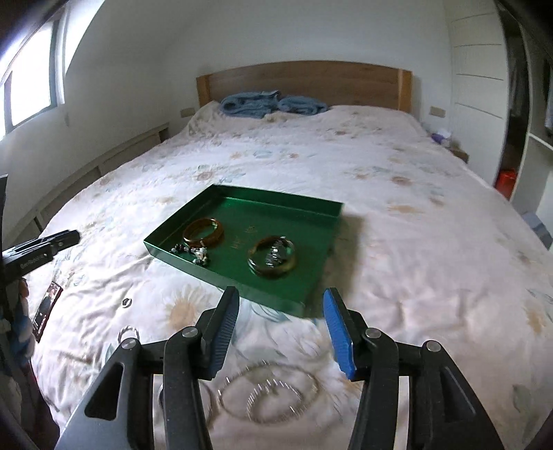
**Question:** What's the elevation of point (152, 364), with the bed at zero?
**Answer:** 153 mm.

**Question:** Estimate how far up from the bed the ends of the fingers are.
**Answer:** 114 mm.

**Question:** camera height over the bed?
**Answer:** 224 mm.

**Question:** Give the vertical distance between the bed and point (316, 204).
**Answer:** 18 mm.

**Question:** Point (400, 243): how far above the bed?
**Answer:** 0 mm.

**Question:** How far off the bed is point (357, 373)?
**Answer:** 145 mm.

